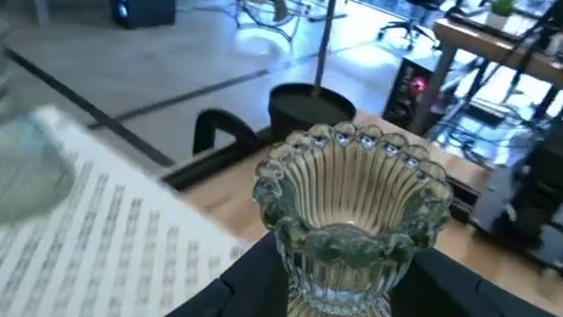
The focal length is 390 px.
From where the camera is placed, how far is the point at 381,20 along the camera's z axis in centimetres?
440.5

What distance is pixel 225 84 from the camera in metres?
2.90

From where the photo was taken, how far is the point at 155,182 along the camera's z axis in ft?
0.87

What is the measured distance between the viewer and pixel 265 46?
375.7 cm

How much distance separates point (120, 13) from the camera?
3.39 metres

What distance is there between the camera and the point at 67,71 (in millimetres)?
2639

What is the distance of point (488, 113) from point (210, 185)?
8.580 feet

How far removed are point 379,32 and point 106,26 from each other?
108.46 inches

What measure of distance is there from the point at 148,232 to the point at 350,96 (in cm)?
297.9

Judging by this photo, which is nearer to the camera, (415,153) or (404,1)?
(415,153)

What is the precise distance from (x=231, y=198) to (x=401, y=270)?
45.7cm

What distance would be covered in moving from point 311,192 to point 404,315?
4.1cm

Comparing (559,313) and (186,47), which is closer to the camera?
(559,313)

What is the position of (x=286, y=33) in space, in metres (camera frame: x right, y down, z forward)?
(0.063, -1.301, 4.186)

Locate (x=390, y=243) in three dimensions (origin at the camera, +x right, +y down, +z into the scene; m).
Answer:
(0.023, 0.018, 0.080)

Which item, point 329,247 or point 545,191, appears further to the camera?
point 545,191

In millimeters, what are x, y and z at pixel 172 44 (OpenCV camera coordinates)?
(-900, -946, 3382)

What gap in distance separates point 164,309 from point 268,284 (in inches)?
5.51

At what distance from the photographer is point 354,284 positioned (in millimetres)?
87

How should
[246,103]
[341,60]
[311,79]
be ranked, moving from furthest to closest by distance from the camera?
[341,60]
[311,79]
[246,103]

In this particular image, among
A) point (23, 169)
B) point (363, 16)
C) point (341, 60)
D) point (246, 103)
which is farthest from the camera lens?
point (363, 16)

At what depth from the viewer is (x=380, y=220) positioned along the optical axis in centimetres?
10.8

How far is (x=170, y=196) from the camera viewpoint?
258mm
